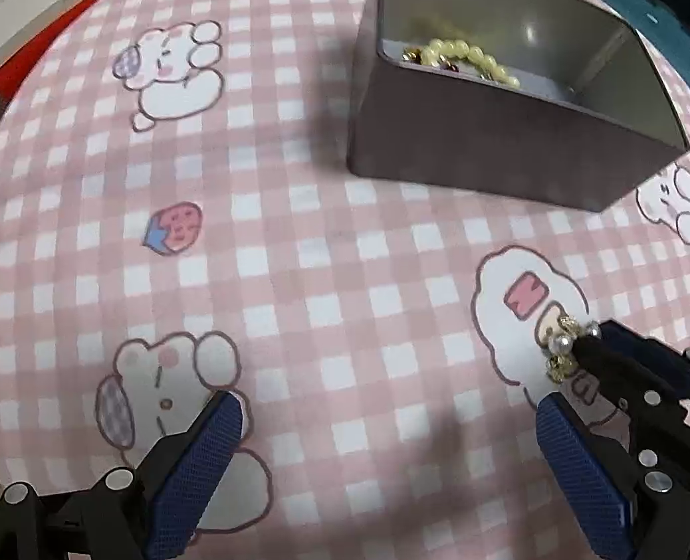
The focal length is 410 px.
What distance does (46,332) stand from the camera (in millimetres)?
138

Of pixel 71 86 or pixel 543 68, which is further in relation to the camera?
pixel 543 68

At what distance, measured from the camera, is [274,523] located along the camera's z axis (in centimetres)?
13.0

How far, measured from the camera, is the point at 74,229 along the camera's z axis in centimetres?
15.1

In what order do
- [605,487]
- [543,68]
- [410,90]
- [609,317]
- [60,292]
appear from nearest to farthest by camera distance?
1. [605,487]
2. [410,90]
3. [60,292]
4. [609,317]
5. [543,68]

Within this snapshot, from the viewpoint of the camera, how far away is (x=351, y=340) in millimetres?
153

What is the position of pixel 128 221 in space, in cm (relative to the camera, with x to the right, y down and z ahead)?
(-9.3, -2.5, 15.6)

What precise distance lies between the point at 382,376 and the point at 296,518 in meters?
0.064

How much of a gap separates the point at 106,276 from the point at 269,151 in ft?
0.291

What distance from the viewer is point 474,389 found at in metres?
0.153

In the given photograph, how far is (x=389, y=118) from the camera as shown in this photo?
0.444 ft

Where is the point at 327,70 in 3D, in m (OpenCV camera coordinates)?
(-0.011, -0.108, 0.191)

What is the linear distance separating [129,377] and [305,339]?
0.071 metres

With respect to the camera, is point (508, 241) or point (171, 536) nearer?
point (171, 536)

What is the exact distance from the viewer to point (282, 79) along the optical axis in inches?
7.31

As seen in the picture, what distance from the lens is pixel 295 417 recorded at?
143 mm

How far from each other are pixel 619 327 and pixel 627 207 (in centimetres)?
8.7

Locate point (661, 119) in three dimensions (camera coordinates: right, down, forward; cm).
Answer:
(14.8, -7.8, 14.0)

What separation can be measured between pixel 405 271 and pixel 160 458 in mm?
116

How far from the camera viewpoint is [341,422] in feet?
0.472

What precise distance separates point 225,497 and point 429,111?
0.155 metres

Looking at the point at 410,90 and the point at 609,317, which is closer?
the point at 410,90

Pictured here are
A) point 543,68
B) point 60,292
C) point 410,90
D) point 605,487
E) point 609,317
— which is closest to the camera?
point 605,487
